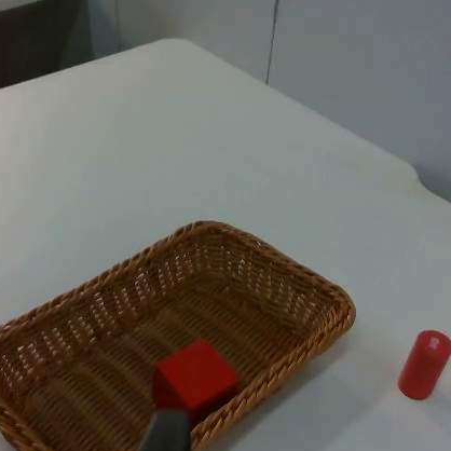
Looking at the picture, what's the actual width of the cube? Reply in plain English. Around 0.068 m across.
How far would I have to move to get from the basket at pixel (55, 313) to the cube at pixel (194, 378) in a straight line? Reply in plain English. The distance is about 0.138 m.
